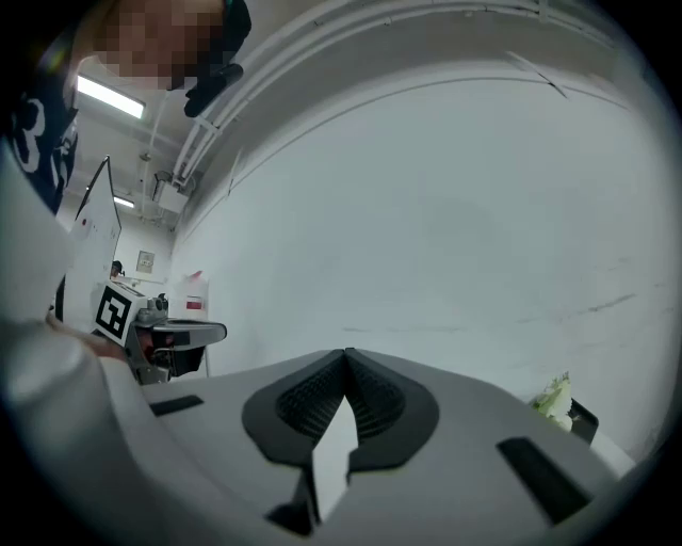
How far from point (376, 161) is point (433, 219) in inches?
12.36

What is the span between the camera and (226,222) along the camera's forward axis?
3.574ft

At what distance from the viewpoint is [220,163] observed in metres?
1.82

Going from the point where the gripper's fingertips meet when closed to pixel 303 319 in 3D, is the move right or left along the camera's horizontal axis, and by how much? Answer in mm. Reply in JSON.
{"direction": "left", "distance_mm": 141}

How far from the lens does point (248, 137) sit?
1.41 m

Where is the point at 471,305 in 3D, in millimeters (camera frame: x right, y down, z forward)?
(309, 85, 327)

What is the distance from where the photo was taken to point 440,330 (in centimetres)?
35.3

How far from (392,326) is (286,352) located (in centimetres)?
43.2

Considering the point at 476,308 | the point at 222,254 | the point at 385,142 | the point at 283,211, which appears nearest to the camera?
the point at 476,308

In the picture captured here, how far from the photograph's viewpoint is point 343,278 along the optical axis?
20.07 inches

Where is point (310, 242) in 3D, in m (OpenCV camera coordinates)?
(-0.127, -0.106, 0.604)

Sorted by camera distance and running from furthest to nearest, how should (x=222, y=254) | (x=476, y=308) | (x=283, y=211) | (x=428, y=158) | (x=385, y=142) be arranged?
(x=222, y=254)
(x=283, y=211)
(x=385, y=142)
(x=428, y=158)
(x=476, y=308)

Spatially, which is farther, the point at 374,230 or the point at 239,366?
the point at 239,366

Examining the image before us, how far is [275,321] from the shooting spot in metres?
0.63

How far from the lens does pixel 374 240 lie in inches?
18.94

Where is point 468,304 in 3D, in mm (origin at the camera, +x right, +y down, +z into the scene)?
(301, 83, 331)

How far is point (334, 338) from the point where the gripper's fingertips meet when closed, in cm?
41.9

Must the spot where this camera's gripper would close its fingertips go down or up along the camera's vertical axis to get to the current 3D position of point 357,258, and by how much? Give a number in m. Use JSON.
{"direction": "up", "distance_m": 0.090}

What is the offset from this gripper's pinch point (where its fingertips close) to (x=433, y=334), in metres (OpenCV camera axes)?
(0.230, 0.107, 0.253)

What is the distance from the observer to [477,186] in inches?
13.81

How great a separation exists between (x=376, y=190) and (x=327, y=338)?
51.9 centimetres

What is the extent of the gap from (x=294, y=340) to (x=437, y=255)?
0.56m

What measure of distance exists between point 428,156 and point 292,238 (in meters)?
0.60

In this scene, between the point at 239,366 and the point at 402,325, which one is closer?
the point at 402,325

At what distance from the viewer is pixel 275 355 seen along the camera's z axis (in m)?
0.60

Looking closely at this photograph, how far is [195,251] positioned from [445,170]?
2352mm

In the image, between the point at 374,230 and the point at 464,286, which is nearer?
the point at 464,286
